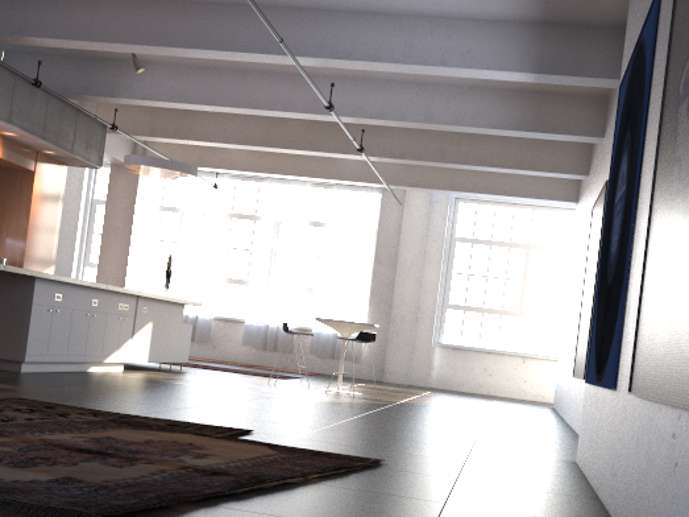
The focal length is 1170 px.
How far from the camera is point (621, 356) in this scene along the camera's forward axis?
19.7 ft

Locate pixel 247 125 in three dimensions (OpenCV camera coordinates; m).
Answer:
(-1.51, -2.03, 17.92)

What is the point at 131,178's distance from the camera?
20988 mm

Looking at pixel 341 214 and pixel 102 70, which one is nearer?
pixel 102 70

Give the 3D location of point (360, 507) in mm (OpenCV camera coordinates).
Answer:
(64, 1005, 4702)

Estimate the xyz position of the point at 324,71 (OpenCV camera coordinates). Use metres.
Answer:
(-0.26, -2.32, 14.63)

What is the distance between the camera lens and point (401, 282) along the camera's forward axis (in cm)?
2287

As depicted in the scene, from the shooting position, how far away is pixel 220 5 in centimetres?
1204

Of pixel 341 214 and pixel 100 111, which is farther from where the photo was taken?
pixel 341 214

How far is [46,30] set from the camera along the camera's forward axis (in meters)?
12.3

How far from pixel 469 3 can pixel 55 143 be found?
6.25 m

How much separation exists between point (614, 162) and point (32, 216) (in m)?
9.60

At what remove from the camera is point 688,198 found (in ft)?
13.4

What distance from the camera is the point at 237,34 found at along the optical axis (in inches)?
472

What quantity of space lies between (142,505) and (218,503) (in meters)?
0.52

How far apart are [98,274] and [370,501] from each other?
54.7 feet

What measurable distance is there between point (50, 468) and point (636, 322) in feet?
8.54

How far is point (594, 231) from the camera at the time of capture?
13737mm

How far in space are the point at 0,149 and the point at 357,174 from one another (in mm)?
7550

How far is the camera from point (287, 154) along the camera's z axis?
20.7 meters

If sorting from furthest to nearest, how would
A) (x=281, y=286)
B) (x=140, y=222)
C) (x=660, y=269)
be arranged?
(x=281, y=286)
(x=140, y=222)
(x=660, y=269)

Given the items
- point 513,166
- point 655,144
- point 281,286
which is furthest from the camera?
point 281,286

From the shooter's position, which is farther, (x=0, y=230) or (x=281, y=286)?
(x=281, y=286)
